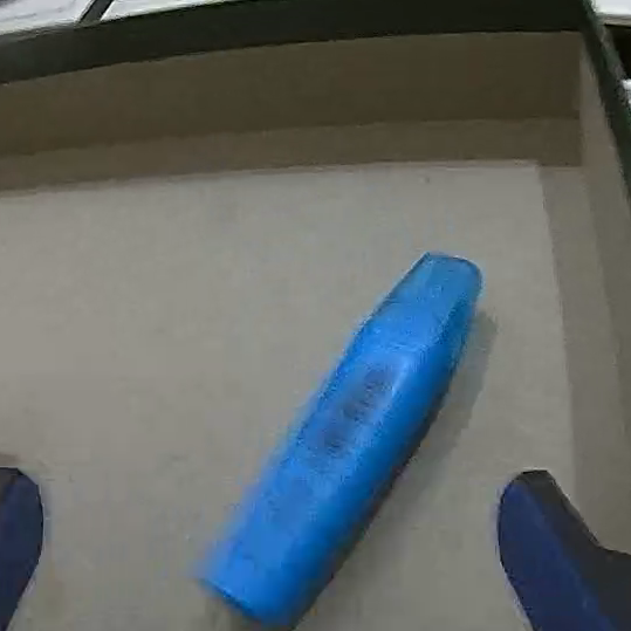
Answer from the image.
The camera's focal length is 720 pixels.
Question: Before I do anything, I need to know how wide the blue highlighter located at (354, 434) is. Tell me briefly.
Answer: The blue highlighter located at (354, 434): about 2.6 cm.

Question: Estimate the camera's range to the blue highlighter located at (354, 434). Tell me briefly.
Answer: 15.9 cm from the camera.

